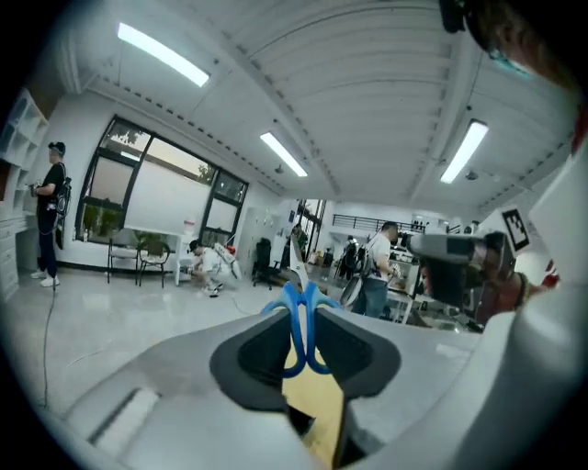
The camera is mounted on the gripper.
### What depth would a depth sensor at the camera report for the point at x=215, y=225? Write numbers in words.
Three hundred ten centimetres

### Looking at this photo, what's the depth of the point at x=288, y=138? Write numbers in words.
Two hundred two centimetres

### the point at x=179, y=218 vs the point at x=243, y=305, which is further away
The point at x=179, y=218

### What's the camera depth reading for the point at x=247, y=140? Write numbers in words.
Two hundred twenty-four centimetres

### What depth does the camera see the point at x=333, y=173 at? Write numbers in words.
Two hundred eighty centimetres

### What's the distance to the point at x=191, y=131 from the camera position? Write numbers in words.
One hundred eighty-five centimetres

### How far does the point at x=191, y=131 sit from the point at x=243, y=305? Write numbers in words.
Three hundred thirty centimetres

